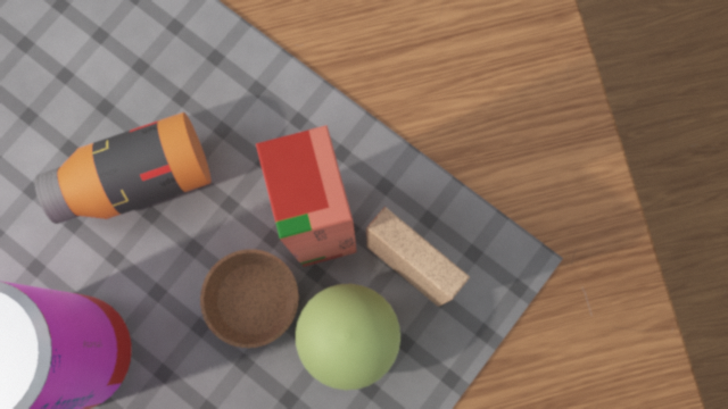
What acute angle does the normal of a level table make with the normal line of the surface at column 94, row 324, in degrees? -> 90
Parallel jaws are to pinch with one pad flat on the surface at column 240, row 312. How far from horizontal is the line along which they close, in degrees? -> 90
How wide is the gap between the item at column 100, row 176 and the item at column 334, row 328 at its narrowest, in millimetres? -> 90
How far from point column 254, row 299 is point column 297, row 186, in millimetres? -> 133
